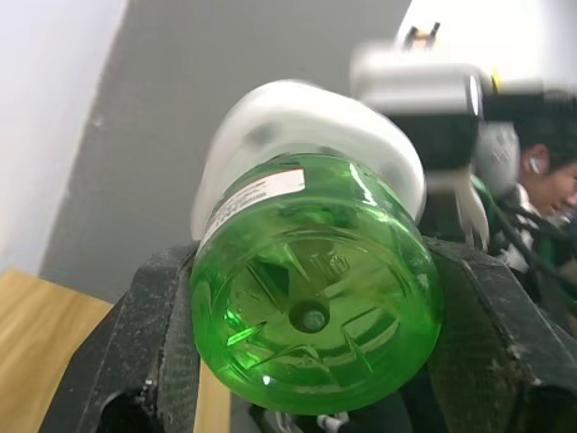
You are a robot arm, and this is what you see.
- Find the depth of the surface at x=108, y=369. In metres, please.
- Estimated at 0.061 m.
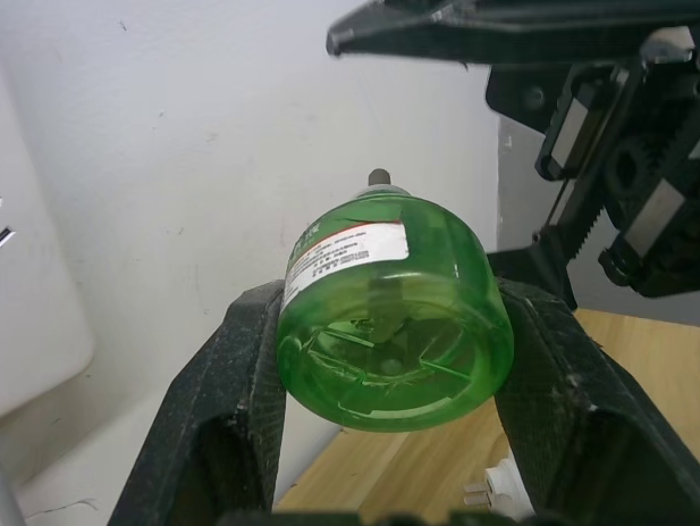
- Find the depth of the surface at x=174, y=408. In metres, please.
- Estimated at 0.062 m.
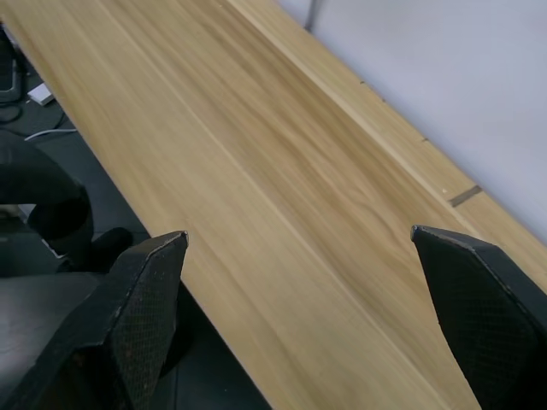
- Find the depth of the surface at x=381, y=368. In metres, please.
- Estimated at 0.254 m.
